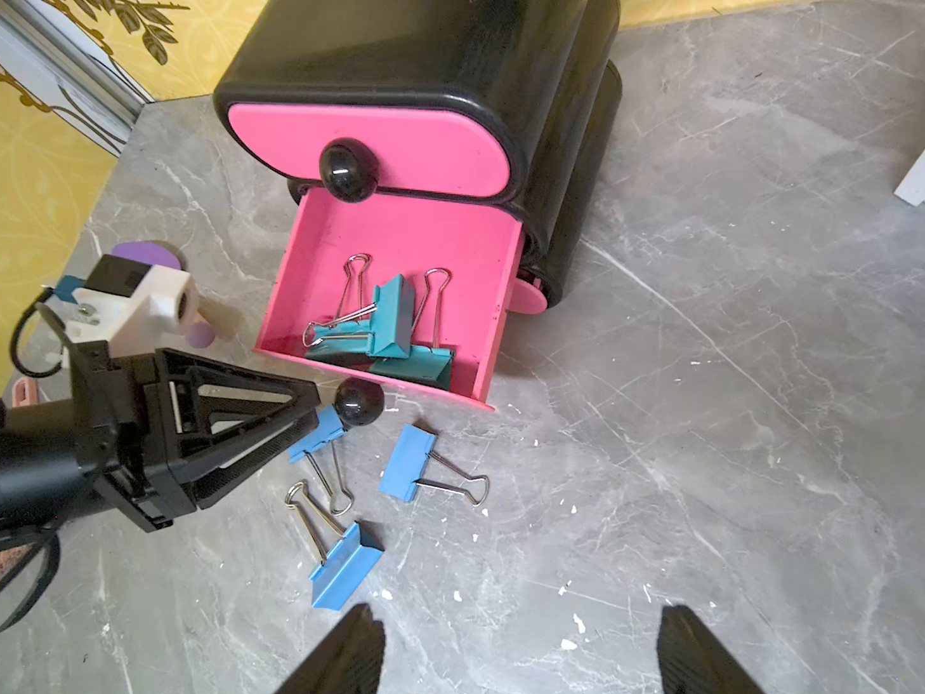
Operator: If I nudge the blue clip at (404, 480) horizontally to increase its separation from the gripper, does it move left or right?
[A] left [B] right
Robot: A
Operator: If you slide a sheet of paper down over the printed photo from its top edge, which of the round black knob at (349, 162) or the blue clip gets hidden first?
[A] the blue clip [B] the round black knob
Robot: B
